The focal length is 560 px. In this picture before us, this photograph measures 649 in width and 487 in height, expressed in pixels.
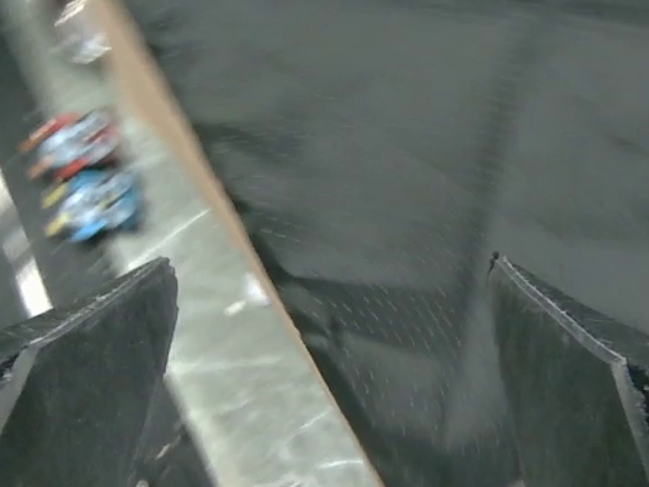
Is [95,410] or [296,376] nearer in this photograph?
[95,410]

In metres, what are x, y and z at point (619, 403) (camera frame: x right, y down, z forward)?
(0.041, 0.022, 0.077)

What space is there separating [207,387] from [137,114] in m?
0.26

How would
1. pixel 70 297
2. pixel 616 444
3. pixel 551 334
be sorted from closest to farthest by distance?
pixel 616 444 → pixel 551 334 → pixel 70 297

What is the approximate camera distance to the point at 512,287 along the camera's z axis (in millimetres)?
130

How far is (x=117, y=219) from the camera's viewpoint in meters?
0.48

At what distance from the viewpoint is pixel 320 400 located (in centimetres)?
49.7

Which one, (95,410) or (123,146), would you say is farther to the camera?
(123,146)

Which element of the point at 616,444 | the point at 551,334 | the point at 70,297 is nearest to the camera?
the point at 616,444

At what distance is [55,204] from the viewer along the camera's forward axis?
18.91 inches

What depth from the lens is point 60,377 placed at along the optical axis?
97 millimetres

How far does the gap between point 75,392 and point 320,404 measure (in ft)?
1.36

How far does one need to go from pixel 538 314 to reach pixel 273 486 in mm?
419

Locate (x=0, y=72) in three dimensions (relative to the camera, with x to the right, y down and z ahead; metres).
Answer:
(-0.295, -0.156, 0.513)

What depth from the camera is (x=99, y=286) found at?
1.601 feet

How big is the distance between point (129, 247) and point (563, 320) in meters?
0.45

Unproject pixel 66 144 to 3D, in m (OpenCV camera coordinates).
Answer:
(-0.222, -0.085, 0.489)

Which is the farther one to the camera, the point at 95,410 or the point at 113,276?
the point at 113,276

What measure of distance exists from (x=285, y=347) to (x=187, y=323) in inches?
3.38

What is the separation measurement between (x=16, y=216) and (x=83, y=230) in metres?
0.06

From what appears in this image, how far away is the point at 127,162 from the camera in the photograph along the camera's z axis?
1.684ft

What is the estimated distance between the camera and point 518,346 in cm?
12.5

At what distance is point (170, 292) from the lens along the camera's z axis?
14.9 centimetres
